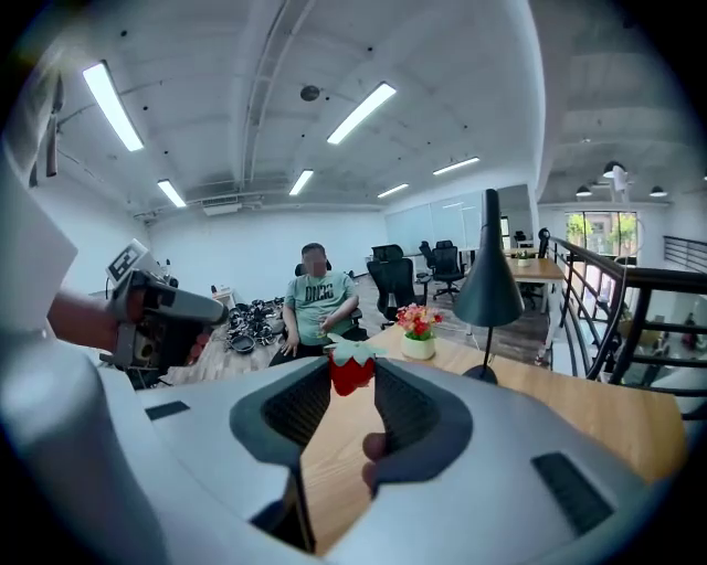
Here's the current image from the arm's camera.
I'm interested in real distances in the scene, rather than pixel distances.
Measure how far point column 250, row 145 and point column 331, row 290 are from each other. Approximately 10.7 feet
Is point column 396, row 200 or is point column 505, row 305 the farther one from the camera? Point column 396, row 200
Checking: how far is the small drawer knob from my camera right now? Not in frame
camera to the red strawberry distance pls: Approximately 0.3 feet
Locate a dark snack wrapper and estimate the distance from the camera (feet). No dark snack wrapper in view
